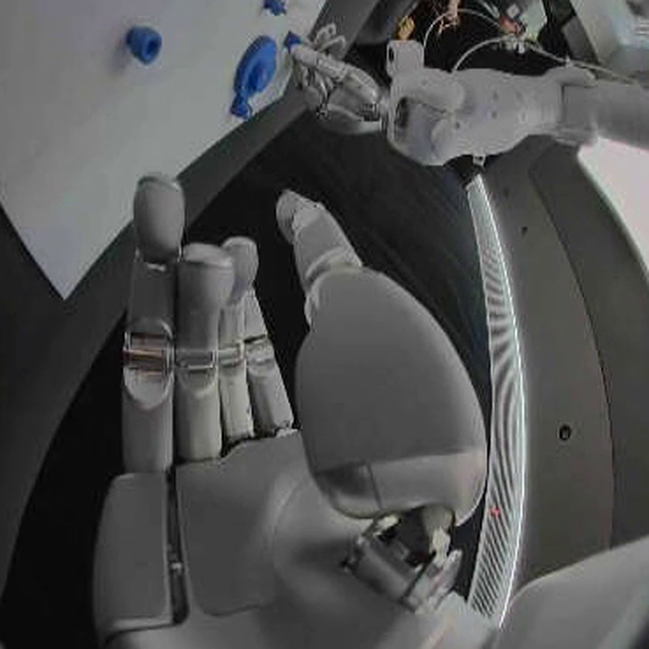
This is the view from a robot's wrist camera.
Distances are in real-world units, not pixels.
Q: distance between the point at x=224, y=118 and the point at x=396, y=220? Answer: It's about 107.6 centimetres.
I need to know which of the point at x=224, y=118 and the point at x=396, y=220 is farther from the camera. Answer: The farther one is the point at x=396, y=220.
How far does the point at x=113, y=299 lie from the point of view of this shot? Answer: 19.7 centimetres, roughly.
Depth estimate for the point at x=386, y=187, please. Answer: About 119.6 centimetres.
depth of the point at x=109, y=271 Answer: It's 16.7 centimetres away.
